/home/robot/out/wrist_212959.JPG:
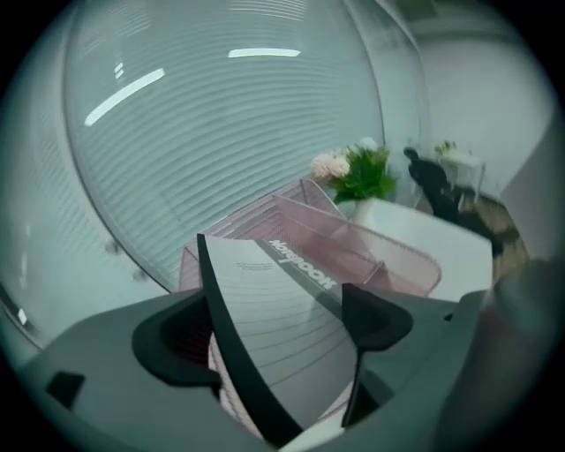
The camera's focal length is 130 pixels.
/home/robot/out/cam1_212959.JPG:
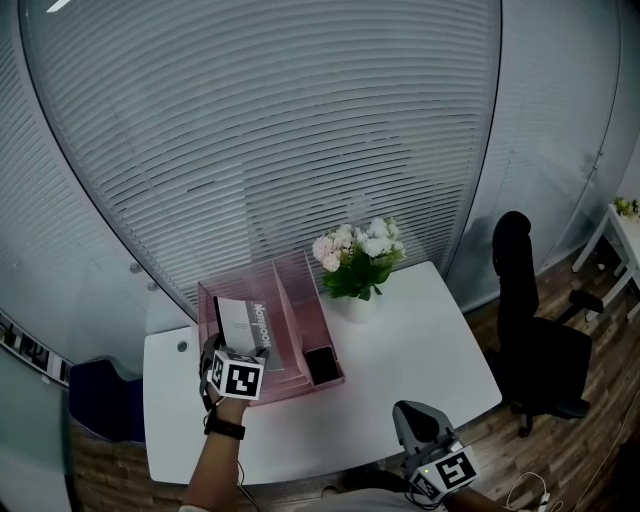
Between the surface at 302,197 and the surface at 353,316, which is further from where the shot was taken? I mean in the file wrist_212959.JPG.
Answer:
surface at 302,197
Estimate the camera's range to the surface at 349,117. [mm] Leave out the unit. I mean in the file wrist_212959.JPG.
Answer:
376
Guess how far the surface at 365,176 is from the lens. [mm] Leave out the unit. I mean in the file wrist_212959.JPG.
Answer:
285
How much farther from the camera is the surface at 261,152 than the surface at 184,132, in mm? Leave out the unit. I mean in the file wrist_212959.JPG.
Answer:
95
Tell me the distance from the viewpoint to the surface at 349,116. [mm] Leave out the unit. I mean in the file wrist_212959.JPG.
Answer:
373
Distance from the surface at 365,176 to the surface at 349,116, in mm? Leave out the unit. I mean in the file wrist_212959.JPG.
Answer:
293
